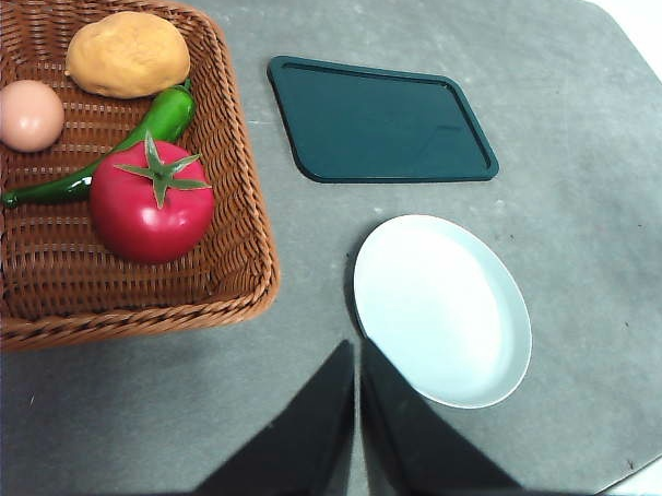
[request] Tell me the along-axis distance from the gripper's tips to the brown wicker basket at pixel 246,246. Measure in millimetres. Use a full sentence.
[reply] Along where the gripper points, the separation between its tips and the brown wicker basket at pixel 246,246 is 227 mm.
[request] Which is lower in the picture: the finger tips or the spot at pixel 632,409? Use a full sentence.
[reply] In the picture, the spot at pixel 632,409 appears lower than the finger tips.
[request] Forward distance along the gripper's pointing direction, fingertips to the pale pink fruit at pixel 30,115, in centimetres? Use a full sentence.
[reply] In the gripper's forward direction, the gap from the tips to the pale pink fruit at pixel 30,115 measures 24 cm.
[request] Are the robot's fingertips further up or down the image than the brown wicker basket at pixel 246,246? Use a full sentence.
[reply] The robot's fingertips are further down in the image.
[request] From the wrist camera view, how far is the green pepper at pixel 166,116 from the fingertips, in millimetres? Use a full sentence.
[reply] The green pepper at pixel 166,116 is located 338 mm from the end effector's fingertips.
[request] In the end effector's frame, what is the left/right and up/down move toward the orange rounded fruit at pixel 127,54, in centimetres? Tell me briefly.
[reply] Go 18 cm left and 7 cm up.
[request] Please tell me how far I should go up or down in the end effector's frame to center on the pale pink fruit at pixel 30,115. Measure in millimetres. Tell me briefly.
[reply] It's 28 mm up in the gripper's frame.
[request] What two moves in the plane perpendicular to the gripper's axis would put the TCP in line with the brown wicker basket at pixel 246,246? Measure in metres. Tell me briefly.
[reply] It's 0.08 m left and 0.06 m down.
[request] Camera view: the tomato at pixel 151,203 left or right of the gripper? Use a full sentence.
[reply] For alignment with the tomato at pixel 151,203, the direction of travel is left.
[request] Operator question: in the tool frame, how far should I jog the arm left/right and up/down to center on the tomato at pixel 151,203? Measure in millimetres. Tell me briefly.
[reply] The gripper should go 130 mm left and 20 mm down.
